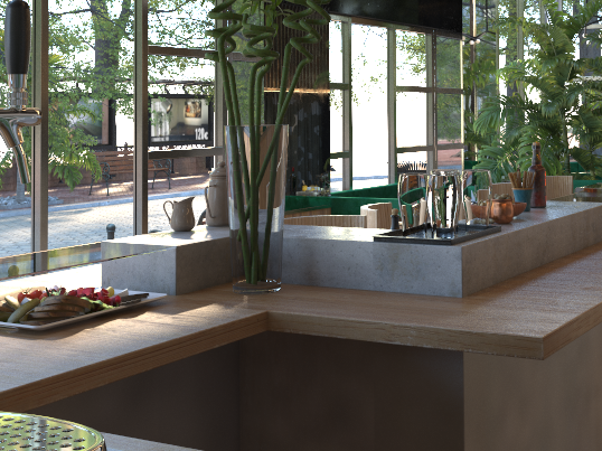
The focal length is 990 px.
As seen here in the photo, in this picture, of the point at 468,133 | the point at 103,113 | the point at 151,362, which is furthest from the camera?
the point at 468,133

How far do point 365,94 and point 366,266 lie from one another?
756 cm

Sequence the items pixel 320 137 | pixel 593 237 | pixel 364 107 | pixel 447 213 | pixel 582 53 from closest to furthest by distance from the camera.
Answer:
pixel 447 213
pixel 593 237
pixel 320 137
pixel 364 107
pixel 582 53

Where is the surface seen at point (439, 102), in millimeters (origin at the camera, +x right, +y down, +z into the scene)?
(1650, -1463, 11796)

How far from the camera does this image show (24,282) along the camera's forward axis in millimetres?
3098

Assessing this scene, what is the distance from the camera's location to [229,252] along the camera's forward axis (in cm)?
340

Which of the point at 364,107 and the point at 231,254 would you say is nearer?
the point at 231,254

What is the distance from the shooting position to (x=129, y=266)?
129 inches

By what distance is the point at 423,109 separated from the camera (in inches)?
461

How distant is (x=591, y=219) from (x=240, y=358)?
1.56m

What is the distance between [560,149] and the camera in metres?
11.1

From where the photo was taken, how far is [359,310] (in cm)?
285

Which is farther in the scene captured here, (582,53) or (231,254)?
(582,53)

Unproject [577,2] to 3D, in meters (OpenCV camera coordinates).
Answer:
(4.31, -3.44, 14.92)

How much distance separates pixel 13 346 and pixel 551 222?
194cm

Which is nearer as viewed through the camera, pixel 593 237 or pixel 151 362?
pixel 151 362

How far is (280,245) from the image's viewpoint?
3165 millimetres

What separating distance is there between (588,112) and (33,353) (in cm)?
961

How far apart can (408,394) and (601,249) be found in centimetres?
124

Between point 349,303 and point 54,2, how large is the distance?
477cm

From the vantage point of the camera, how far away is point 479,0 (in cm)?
1191

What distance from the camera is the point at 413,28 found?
11.3 meters

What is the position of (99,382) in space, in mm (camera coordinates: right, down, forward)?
(-445, 342, 2378)
